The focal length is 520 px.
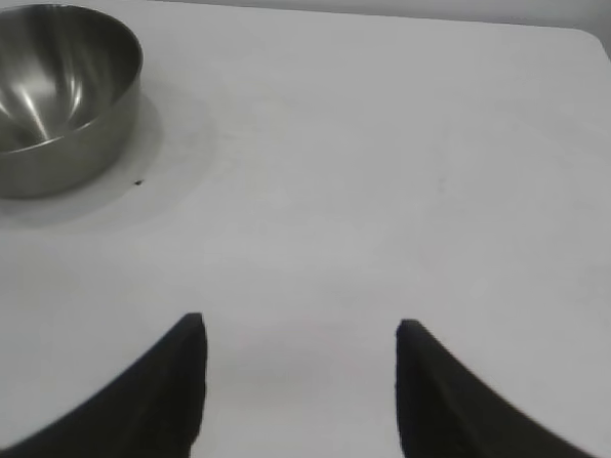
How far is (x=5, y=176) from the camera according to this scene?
0.392 metres

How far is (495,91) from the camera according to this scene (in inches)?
21.69

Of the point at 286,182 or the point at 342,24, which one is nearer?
the point at 286,182

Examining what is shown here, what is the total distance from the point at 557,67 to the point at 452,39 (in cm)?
12.0

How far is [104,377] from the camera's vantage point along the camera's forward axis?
1.146 feet

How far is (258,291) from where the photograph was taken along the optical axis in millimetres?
391

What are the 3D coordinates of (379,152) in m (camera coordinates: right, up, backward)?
(0.070, 0.072, -0.491)

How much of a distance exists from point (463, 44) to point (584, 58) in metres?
0.132

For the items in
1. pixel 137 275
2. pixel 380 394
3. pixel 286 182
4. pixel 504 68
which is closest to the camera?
pixel 380 394

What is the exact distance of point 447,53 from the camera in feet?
1.969

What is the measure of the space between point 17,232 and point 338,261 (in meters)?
0.261

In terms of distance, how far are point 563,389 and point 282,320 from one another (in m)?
0.188

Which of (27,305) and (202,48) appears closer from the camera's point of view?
(27,305)

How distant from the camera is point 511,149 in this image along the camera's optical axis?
0.492m

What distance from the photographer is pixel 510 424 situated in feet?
0.265

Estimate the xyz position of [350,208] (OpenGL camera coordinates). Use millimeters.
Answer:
(38, 17, -445)

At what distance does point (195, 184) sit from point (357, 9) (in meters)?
0.371

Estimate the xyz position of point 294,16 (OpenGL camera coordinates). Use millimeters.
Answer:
(-14, 267, -657)

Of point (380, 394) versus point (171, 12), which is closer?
point (380, 394)

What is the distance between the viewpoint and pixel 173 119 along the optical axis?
0.525 meters

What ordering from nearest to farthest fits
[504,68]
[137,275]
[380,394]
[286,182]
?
1. [380,394]
2. [137,275]
3. [286,182]
4. [504,68]

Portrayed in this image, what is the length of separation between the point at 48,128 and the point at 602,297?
495 millimetres

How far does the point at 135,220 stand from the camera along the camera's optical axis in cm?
43.8
